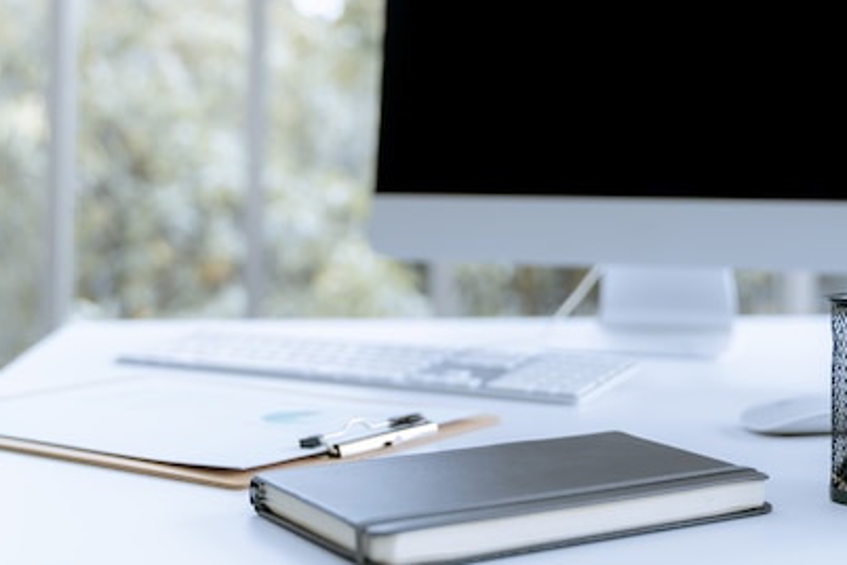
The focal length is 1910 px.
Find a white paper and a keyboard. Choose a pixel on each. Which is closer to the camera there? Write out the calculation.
White paper: pixel (169, 418), depth ≈ 105.3 cm
Keyboard: pixel (397, 363), depth ≈ 121.1 cm
Compare the depths: 105.3 < 121.1
Closer: white paper
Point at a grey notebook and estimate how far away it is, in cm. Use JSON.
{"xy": [502, 498], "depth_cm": 82.7}
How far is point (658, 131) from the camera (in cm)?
132.6
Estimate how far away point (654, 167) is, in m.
1.323
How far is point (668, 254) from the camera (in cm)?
130.6
